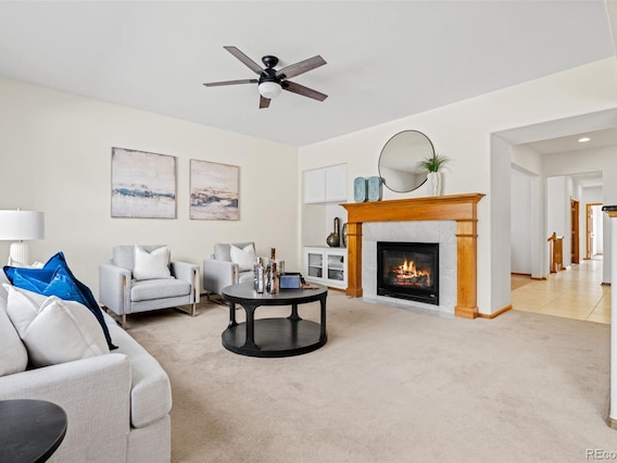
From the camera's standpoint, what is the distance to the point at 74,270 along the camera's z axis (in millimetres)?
4023

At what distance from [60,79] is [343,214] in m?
4.48

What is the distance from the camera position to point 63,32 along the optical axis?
276cm

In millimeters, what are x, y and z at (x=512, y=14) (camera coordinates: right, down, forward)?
(1504, -1600, 2534)

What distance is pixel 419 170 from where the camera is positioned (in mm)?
4668

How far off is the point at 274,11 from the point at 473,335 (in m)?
3.33

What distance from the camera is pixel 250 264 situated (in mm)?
4910

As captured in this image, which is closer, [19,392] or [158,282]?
[19,392]

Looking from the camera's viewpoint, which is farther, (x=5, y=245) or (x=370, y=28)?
(x=5, y=245)

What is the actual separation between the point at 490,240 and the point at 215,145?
159 inches

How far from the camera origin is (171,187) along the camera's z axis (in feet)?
15.7

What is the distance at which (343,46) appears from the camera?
2952 mm

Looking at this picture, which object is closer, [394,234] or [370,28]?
[370,28]

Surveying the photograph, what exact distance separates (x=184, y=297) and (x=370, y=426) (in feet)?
9.26

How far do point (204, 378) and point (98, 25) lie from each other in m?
2.80

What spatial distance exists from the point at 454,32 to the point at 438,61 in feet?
1.53

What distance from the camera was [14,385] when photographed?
1063mm

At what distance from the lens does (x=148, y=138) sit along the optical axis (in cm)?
459

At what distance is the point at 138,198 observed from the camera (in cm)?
451

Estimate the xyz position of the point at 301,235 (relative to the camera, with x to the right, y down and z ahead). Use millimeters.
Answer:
(-131, 72, 6344)

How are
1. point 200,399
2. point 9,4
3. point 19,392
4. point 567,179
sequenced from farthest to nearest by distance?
point 567,179, point 9,4, point 200,399, point 19,392

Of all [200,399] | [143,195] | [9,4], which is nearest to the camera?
[200,399]

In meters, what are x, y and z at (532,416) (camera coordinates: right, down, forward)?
(1.24, 1.02, 1.89)
